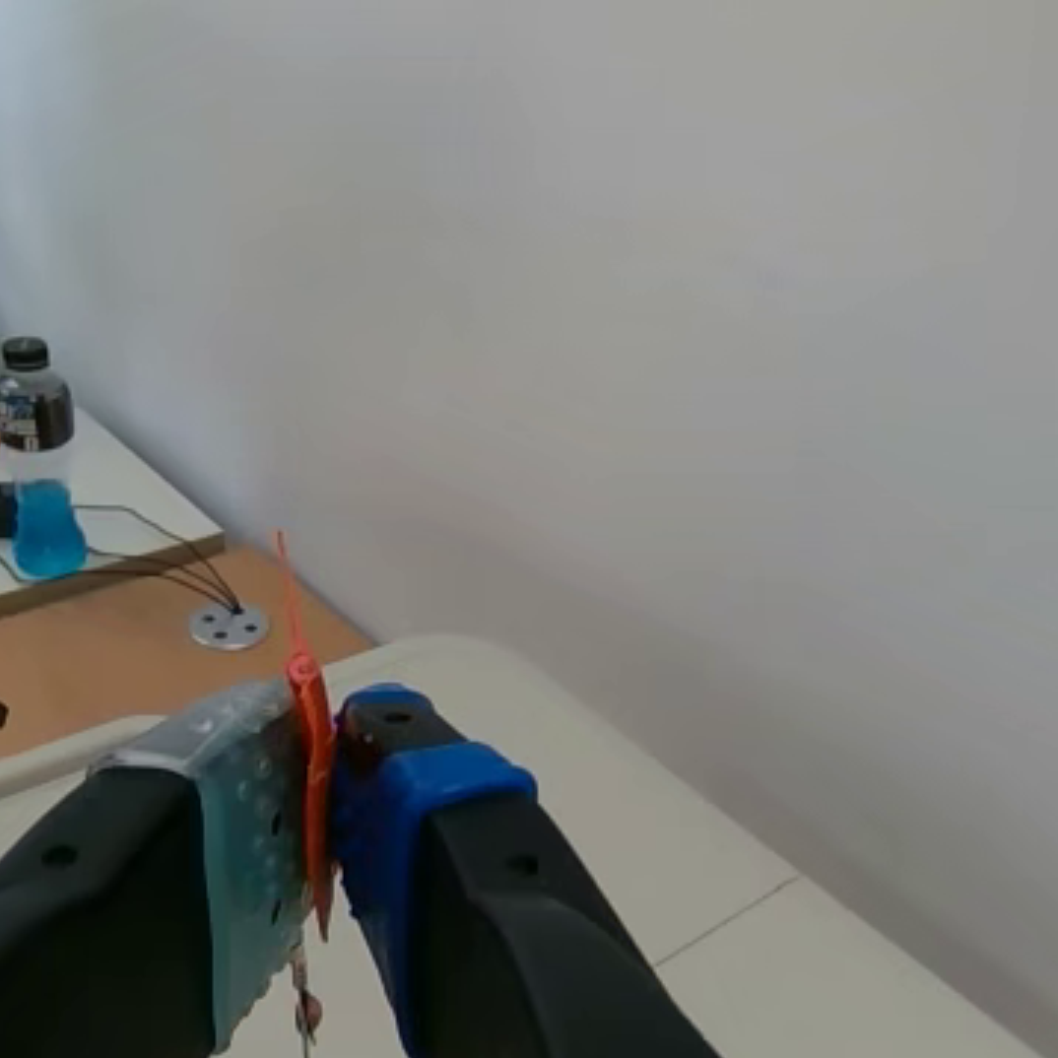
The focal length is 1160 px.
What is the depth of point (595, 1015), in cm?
7.2
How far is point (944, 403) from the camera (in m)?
0.584
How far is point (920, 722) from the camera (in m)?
0.654
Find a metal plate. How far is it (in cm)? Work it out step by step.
Position in the image: (220, 628)
Edges: (190, 626), (270, 626)
Size in the image = 270 - 190 = 80 px
Physical size ~ 7.4 cm
Distance from the camera = focal length * physical size / size in the image = 1160 * 7.4 / 80 = 107.3 cm
